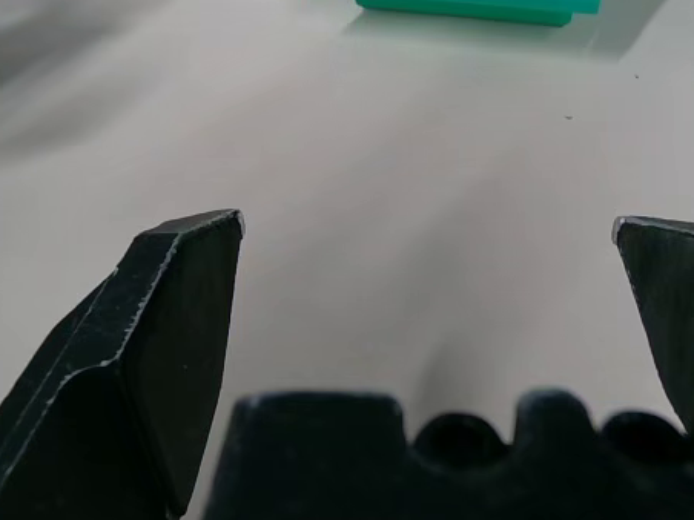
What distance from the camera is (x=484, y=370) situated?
16.3 cm

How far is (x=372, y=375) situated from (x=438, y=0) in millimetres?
149

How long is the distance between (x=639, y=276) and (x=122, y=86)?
0.25 m

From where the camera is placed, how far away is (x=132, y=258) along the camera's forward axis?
73mm

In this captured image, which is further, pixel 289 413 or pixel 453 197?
pixel 453 197

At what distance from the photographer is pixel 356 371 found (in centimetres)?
17.1

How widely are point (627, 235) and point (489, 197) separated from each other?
106 mm

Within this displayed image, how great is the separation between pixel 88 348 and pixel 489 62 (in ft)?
0.71

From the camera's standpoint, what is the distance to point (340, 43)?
0.27 metres

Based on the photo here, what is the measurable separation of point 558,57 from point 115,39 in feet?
0.71

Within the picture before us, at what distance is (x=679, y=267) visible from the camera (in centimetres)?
8.0

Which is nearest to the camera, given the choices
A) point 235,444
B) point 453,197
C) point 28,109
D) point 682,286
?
point 235,444

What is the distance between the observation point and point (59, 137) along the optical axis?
26.6cm

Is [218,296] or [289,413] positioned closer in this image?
[289,413]

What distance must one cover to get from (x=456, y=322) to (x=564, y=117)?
0.309 feet

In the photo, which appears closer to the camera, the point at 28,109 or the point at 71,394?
the point at 71,394

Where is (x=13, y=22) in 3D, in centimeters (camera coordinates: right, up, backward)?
(-18.2, 13.0, -33.4)

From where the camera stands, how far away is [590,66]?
0.23 m

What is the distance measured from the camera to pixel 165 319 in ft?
0.23

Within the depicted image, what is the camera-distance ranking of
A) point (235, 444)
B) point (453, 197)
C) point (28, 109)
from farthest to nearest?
point (28, 109), point (453, 197), point (235, 444)

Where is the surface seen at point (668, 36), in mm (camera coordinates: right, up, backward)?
(128, 89, -227)

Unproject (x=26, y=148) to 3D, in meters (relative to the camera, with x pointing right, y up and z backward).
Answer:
(-0.137, 0.048, -0.266)

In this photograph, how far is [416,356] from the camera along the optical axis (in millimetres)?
171
